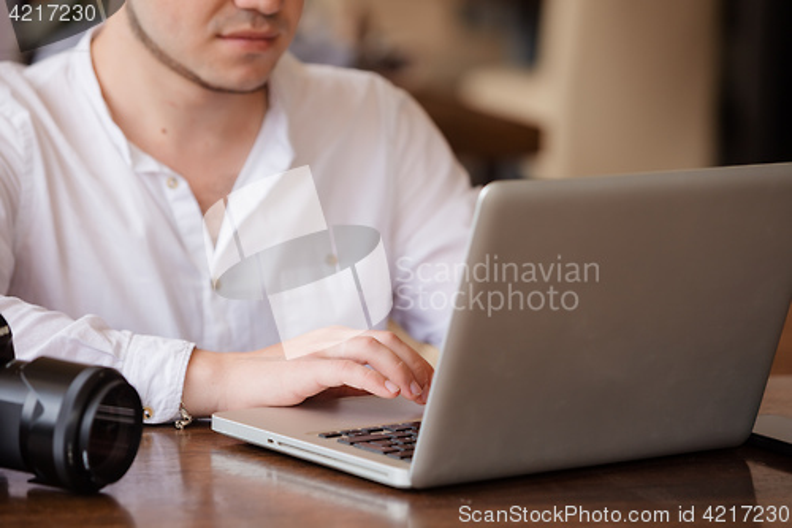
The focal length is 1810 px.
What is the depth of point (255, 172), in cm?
201.9
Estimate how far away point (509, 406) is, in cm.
129.9
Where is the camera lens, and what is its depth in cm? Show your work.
Position in the image: (110, 432)
Edge pixels: (102, 484), (119, 381)
Size in pixels = √((119 - 102)² + (484 - 381)²) = 104 px
Actual size ≈ 7.5 cm
Depth = focal length · actual size / size in pixels = 1810 · 7.5 / 104 = 130.5 cm
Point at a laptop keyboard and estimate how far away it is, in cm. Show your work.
Position in the image: (382, 440)
Edge pixels: (319, 435), (417, 440)
Size in pixels = √((417 - 319)² + (440 - 435)²) = 98 px
Actual size ≈ 7.6 cm
Depth = focal length · actual size / size in pixels = 1810 · 7.6 / 98 = 140.4 cm
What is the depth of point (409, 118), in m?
2.172
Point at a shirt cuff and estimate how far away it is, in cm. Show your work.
Position in the image: (157, 374)
Edge pixels: (154, 336), (162, 422)
Size in pixels = √((162 - 154)² + (422 - 336)²) = 86 px
Actual size ≈ 7.5 cm
Depth = focal length · actual size / size in pixels = 1810 · 7.5 / 86 = 157.8 cm
